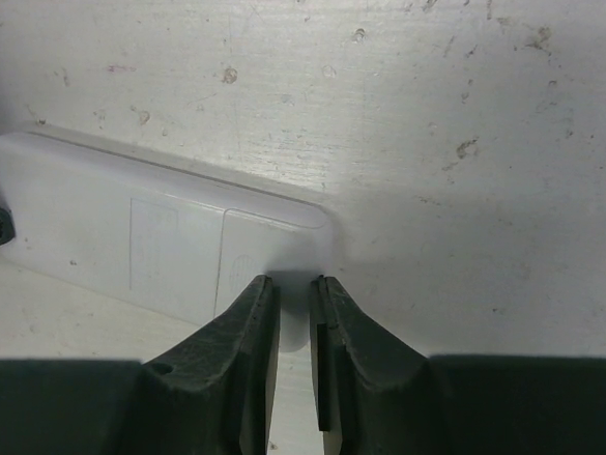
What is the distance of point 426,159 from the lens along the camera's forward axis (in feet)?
0.453

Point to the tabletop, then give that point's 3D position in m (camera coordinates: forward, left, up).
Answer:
[488, 104], at (0.128, -0.053, 0.035)

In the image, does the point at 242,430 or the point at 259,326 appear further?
the point at 259,326

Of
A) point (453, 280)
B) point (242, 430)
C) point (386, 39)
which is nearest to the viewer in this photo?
point (242, 430)

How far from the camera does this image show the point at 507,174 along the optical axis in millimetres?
133

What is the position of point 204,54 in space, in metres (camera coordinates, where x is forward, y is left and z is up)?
(0.145, 0.032, 0.056)

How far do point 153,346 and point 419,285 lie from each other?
0.389 ft

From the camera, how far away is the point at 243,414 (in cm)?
7.8

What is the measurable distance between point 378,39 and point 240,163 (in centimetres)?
6.0

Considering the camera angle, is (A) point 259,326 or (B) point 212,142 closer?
(A) point 259,326

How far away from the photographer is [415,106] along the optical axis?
13.4cm

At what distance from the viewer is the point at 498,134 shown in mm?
130

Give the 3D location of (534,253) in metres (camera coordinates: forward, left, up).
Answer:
(0.139, -0.072, -0.008)

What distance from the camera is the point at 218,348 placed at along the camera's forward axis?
0.084 metres

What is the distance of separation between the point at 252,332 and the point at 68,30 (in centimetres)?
12.9

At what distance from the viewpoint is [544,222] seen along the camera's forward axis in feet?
0.444

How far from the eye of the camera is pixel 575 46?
0.386ft

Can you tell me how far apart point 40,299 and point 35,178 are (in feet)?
0.241
